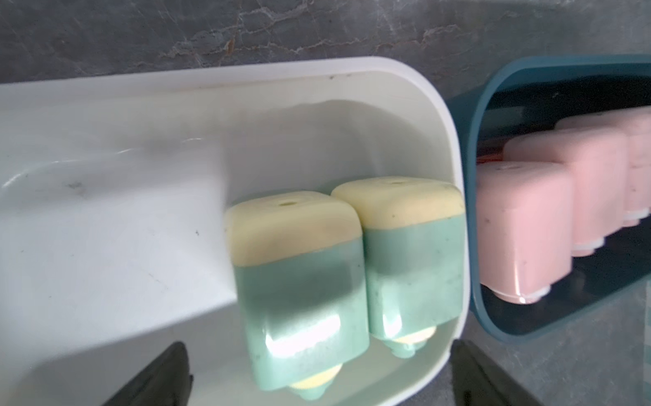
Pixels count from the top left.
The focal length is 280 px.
> Along the viewing direction, how far away is point (27, 153)? Tell me briefly.
Around 12.6 cm.
> Which one is closer up, point (6, 157) or point (13, 113)? Answer in a sentence.
Point (13, 113) is nearer.
> Guess how far point (550, 191) is from the lens. Tell me briefly.
About 15.6 cm.
> Relative to the camera, is point (75, 187) farther off than point (303, 341)?
yes
> Quick one: depth of point (444, 20)? Answer in a sentence.
It's about 21.5 cm away.
> Compute the norm of the vector from point (27, 153) to point (444, 20). Tell me briefly.
Somewhere around 27.2 cm.
> What's the as-the-crow-flies distance from point (550, 191) to point (13, 113)? Tell me briefly.
About 23.5 cm.
